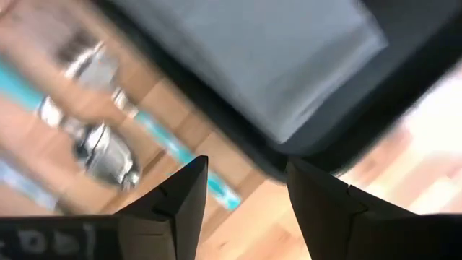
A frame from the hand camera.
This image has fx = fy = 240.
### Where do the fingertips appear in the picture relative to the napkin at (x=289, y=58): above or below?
below

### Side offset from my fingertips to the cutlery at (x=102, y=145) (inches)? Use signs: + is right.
-4.4

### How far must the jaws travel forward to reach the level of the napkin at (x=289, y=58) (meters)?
0.100

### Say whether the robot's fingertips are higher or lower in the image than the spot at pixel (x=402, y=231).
higher

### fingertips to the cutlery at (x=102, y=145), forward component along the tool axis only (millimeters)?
71

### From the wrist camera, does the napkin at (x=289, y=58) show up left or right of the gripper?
right

